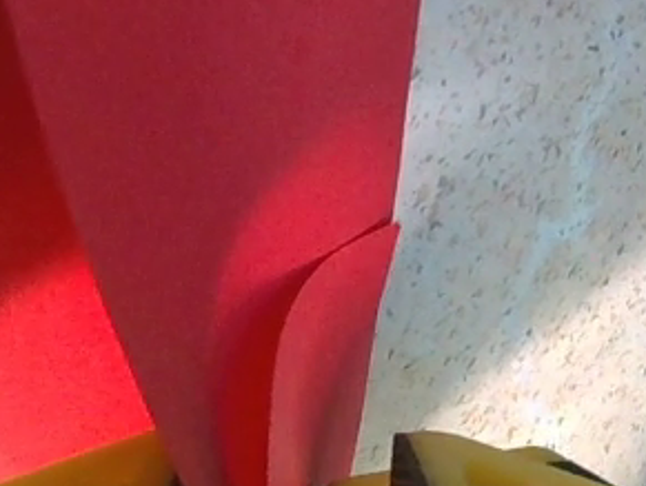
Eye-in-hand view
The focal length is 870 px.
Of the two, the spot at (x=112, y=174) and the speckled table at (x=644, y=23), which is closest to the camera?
Should be the spot at (x=112, y=174).

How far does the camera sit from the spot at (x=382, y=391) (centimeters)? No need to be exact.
About 18 centimeters from the camera.

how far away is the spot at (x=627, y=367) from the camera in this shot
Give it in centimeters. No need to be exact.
I'd estimate 30 centimeters.

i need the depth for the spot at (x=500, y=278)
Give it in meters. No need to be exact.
Its depth is about 0.20 meters.

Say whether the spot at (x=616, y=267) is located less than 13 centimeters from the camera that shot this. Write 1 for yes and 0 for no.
0

